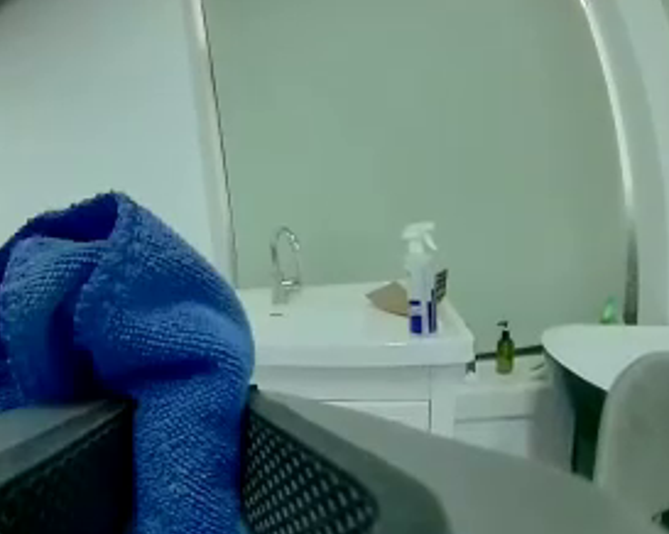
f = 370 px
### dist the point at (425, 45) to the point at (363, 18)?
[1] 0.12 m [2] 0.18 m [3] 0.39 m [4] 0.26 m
[4]

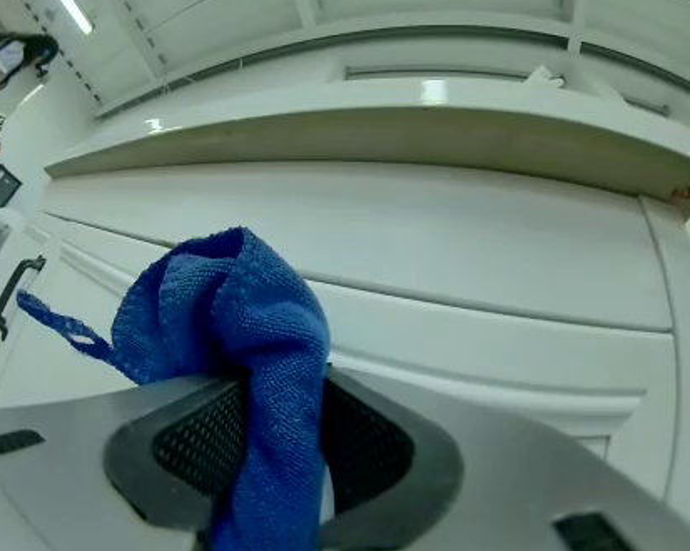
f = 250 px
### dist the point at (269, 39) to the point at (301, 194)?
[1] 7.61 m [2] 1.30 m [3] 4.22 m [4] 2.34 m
[4]

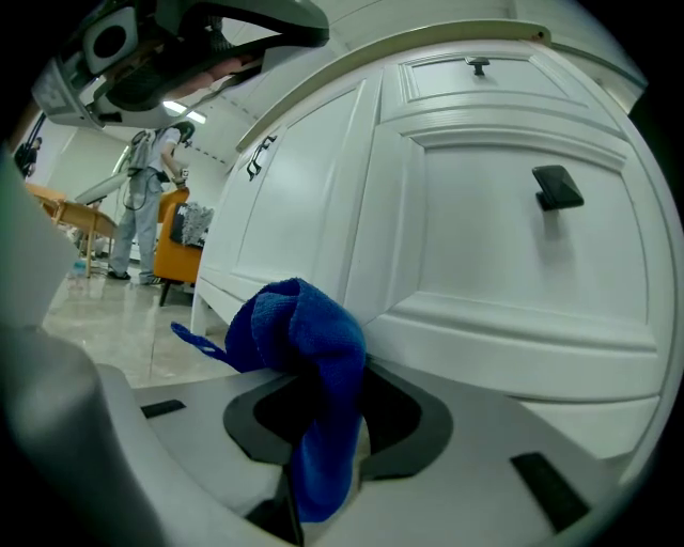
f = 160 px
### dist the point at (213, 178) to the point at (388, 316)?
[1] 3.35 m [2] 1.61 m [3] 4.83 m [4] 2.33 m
[3]

